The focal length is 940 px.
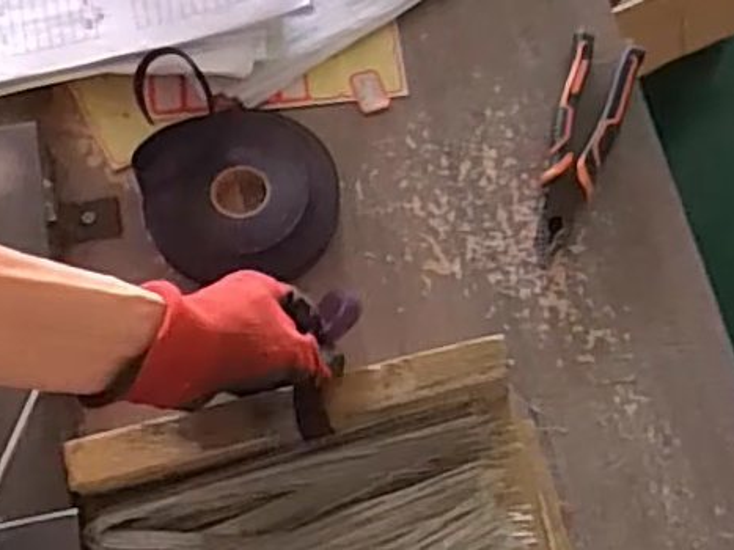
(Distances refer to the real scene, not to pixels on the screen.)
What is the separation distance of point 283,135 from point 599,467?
0.327 meters

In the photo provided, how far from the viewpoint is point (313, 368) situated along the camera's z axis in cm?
55.9

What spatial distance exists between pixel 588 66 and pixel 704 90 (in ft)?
2.902

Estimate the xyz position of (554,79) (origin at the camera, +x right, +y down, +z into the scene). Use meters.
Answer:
(0.144, -0.151, 0.726)

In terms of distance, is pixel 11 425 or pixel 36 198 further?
pixel 36 198

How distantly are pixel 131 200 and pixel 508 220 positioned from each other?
0.277 metres

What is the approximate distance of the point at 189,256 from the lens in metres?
0.662

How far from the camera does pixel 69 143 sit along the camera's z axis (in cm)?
70.7

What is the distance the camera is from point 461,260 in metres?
0.682

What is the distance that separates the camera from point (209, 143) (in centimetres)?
68.7

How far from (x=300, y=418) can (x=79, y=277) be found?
0.579 feet

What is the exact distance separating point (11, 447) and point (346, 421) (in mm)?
204

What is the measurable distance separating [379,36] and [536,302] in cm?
24.4

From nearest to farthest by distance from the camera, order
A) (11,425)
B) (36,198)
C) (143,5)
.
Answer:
(11,425) < (36,198) < (143,5)

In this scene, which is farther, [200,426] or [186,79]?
[186,79]

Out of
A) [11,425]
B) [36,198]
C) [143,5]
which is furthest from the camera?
[143,5]

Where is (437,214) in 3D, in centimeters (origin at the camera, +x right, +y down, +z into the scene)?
(5.2, -4.4, 69.3)

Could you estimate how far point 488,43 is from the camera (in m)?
0.743

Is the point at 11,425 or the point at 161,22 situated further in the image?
the point at 161,22

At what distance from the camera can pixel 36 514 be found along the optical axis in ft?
1.853

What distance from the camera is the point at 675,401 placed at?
0.641 m

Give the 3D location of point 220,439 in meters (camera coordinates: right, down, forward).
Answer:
(-0.089, 0.100, 0.573)

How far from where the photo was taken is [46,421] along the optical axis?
23.41 inches
